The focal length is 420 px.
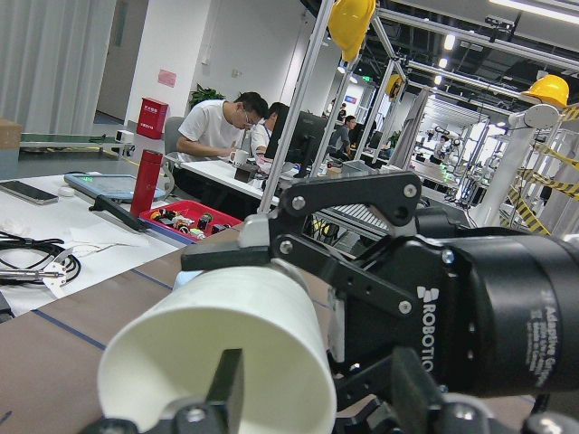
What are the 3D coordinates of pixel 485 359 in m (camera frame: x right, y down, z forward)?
(0.083, 0.062, 0.180)

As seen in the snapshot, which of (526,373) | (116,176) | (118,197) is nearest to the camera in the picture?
(526,373)

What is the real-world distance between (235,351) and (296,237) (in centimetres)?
6.2

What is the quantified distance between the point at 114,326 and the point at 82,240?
468 millimetres

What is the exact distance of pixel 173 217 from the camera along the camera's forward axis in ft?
4.458

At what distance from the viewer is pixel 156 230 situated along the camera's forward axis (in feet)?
4.194

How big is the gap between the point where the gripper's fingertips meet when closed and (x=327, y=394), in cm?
2.1

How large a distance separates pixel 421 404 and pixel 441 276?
0.083 meters

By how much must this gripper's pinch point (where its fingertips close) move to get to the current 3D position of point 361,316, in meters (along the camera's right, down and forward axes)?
(0.020, -0.012, 0.035)

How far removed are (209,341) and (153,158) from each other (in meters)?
1.211

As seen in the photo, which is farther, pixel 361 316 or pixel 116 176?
pixel 116 176

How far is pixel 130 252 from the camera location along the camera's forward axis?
1.105 m

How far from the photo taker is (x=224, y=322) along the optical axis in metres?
0.144

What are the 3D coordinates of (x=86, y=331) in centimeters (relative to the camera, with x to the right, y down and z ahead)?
(-32.6, 18.1, 65.8)

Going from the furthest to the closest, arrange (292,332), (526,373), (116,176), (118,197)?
(116,176) > (118,197) > (526,373) > (292,332)

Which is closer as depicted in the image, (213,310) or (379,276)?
(213,310)

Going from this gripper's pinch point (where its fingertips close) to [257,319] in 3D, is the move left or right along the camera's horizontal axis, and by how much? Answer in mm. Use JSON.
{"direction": "left", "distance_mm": 24}

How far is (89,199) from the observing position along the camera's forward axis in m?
1.333

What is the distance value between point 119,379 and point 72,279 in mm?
857

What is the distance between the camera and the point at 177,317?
5.75 inches

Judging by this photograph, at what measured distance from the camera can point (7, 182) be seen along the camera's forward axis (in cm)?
123.4

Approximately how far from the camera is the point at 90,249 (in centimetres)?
104.3

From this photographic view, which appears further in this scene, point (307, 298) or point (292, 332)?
point (307, 298)

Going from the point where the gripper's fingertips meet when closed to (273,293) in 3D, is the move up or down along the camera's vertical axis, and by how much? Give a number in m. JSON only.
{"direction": "up", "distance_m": 0.029}

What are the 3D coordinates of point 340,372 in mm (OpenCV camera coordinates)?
(23, 75, 200)

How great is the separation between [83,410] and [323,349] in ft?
1.650

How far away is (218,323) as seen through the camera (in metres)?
0.144
